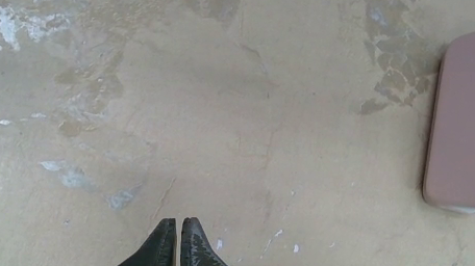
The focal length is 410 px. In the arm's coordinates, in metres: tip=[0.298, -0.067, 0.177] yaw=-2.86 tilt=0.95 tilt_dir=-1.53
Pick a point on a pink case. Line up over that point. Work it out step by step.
Pink case: at (471, 176)
Where the gripper would land: (118, 208)
Gap right in the picture ≈ 0.288 m
Gap up in the picture ≈ 0.026 m
Picture right, in the arm's axes = (cos(yaw), sin(yaw)) = (cos(-2.86), sin(-2.86)) = (-0.961, -0.278)
Picture up, in the arm's axes = (-sin(yaw), cos(yaw)) = (0.278, -0.961)
Move = gap right · picture right + gap up · picture up = 0.288 · (-0.961, -0.278) + 0.026 · (0.278, -0.961) = (-0.270, -0.105) m
Target = tip + move = (0.298, -0.067) + (-0.270, -0.105) = (0.028, -0.172) m
Distance to move = √((-0.270)² + (-0.105)²) = 0.290 m
Lined up already (within 0.02 m)? 0.290 ≥ 0.02, so no
